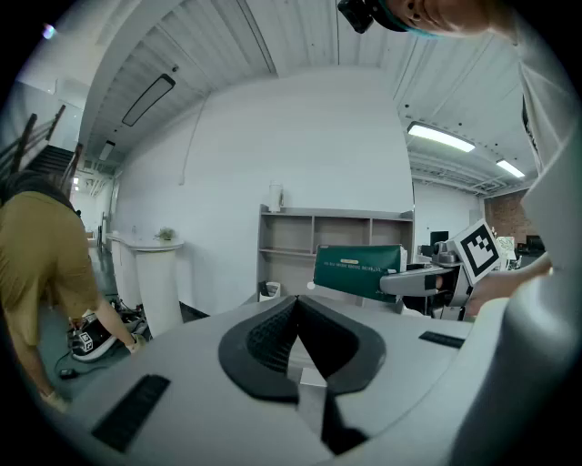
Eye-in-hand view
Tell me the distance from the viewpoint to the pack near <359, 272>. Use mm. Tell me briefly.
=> Somewhere near 191 millimetres.
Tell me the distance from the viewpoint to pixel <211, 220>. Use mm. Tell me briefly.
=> Somewhere near 1011 millimetres.
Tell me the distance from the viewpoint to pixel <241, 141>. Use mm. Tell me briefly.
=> Somewhere near 981 millimetres.
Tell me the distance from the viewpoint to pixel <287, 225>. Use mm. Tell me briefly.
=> Somewhere near 880 millimetres.
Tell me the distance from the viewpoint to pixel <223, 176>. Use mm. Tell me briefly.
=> Somewhere near 1002 millimetres.
